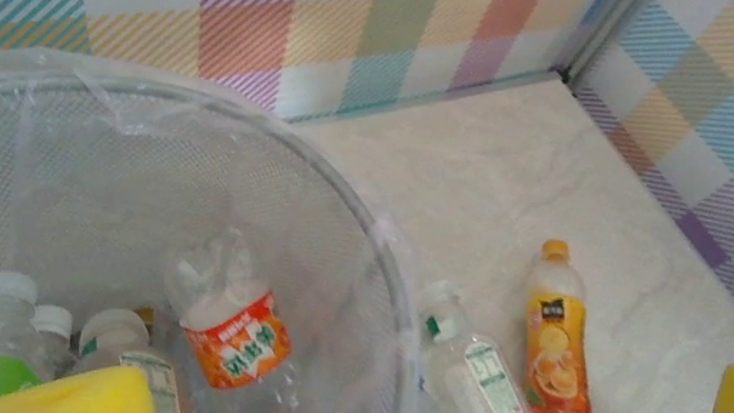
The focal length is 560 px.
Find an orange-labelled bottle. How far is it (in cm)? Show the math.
Position in the image: (555, 385)
Endpoints: (527, 339), (583, 336)
Size in pixels = √((583 - 527)² + (339 - 336)²) = 56 px
True size ≈ 5.4 cm
Depth = focal length · true size / size in pixels = 560 · 5.4 / 56 = 54.0 cm
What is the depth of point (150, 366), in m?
0.324
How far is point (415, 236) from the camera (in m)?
0.625
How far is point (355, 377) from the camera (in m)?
0.276
